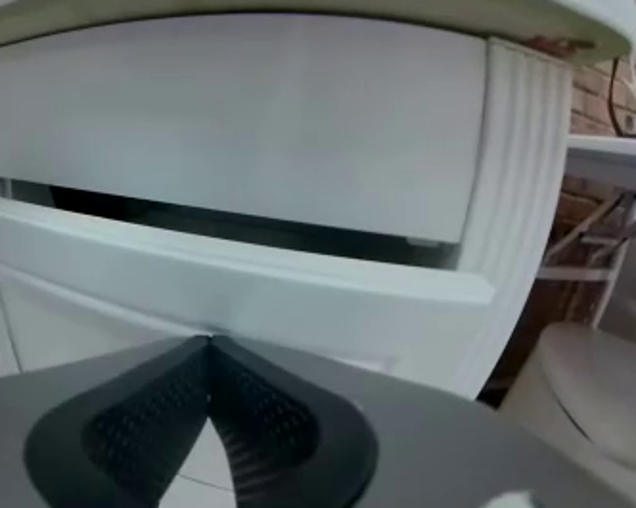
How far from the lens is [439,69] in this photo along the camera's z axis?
0.349ft

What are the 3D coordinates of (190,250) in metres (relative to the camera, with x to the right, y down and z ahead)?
(-0.046, 0.000, 0.101)

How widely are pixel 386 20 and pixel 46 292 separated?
0.651ft

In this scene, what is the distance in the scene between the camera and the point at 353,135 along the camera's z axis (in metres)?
0.114

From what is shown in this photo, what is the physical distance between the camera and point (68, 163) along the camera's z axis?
0.107 m

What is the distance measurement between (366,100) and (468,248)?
3.10 inches

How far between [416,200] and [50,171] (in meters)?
0.186

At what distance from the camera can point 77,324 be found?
0.107 metres

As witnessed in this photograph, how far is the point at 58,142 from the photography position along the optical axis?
10.2cm

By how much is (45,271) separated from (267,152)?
0.377 feet

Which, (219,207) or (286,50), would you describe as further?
(219,207)

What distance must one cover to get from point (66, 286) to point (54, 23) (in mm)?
135

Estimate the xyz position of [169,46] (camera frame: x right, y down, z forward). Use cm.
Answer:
(-5.8, -8.8, 9.2)

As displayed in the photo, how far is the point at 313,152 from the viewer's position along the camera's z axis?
116 mm

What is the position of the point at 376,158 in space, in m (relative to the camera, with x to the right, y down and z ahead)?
(0.025, -0.038, 0.118)

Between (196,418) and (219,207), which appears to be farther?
(219,207)

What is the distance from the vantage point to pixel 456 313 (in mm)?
119

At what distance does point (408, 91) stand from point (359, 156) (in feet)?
0.109

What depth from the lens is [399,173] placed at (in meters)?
0.121

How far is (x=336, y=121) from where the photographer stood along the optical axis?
111 mm
